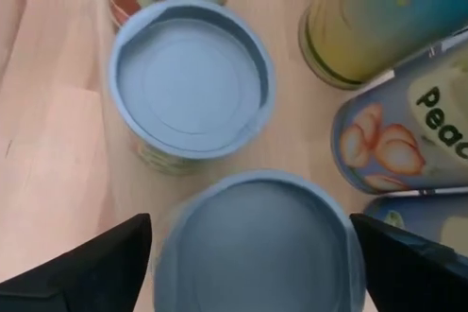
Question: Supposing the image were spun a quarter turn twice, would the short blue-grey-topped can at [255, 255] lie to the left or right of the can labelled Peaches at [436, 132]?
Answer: right

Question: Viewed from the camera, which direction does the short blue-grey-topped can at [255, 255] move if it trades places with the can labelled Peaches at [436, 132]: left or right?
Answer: right

